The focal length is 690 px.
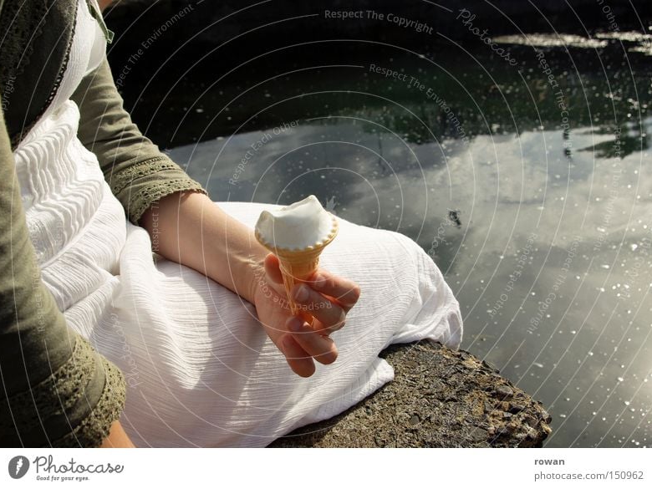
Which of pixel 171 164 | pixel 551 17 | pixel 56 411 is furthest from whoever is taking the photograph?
pixel 551 17

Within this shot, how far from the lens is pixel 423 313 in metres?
0.85

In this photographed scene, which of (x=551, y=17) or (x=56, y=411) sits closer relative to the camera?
(x=56, y=411)

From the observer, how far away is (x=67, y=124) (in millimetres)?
619

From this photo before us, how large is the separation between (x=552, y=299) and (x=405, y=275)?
0.46 meters

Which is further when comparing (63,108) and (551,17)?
(551,17)

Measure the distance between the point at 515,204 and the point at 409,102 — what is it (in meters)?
0.67

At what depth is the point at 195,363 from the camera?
642mm

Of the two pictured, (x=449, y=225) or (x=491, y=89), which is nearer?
(x=449, y=225)

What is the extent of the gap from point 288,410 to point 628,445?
20.0 inches

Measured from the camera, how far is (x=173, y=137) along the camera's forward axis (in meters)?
1.80

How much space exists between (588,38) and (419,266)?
78.0 inches

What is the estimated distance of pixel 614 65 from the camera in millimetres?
2143

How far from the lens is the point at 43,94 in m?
0.50

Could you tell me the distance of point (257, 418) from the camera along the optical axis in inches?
26.5

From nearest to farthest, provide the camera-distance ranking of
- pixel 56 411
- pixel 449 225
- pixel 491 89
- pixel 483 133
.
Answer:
pixel 56 411 < pixel 449 225 < pixel 483 133 < pixel 491 89

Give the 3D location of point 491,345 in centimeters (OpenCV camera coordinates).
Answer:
(26, 16, 109)

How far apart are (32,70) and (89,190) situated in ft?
0.55

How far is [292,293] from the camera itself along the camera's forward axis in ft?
2.02

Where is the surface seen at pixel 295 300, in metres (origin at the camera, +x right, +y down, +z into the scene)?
(-0.03, 0.05, 0.62)

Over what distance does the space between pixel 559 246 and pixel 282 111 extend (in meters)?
0.84

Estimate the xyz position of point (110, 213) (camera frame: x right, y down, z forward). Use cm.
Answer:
(-21, -3, 67)

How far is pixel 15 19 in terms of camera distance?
457 mm
